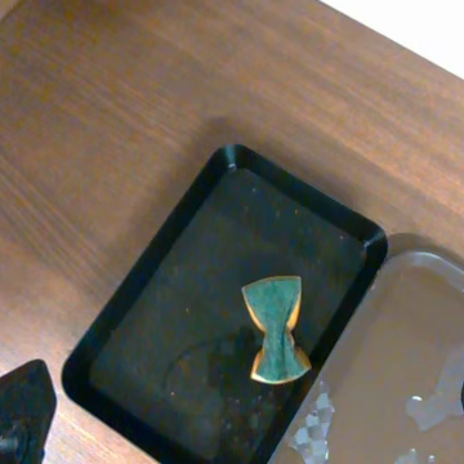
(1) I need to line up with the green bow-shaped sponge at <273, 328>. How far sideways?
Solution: right: 11 millimetres
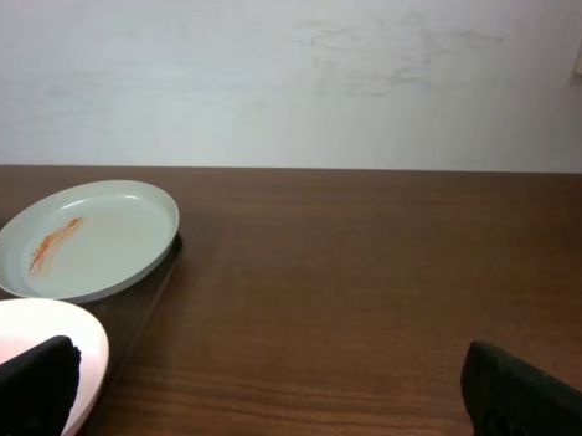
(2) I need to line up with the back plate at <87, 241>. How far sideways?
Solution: left: 200 millimetres
